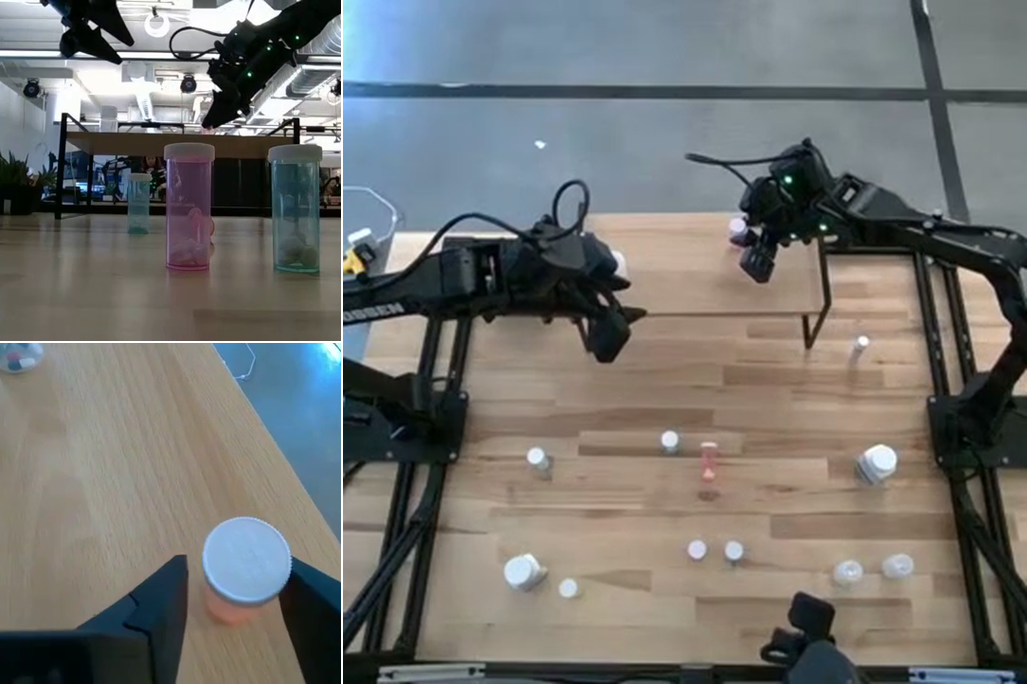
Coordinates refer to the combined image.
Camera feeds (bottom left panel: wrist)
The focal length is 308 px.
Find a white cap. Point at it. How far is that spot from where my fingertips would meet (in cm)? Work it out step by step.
Where the fingertips would meet: at (238, 567), depth ≈ 10.9 cm
White cap: at (244, 568), depth ≈ 8.9 cm
Ahead = object depth − fingertip depth = 8.9 − 10.9 = -2.0 cm
Right of the fingertips ≈ 0.0 cm
Down from the fingertips ≈ -0.3 cm
Distance = √(ahead² + right² + down²) = √((-2.0)² + 0.0² + (-0.3)²) = 2.0 cm
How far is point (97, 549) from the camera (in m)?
0.152
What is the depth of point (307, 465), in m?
1.442
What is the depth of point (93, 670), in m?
0.036
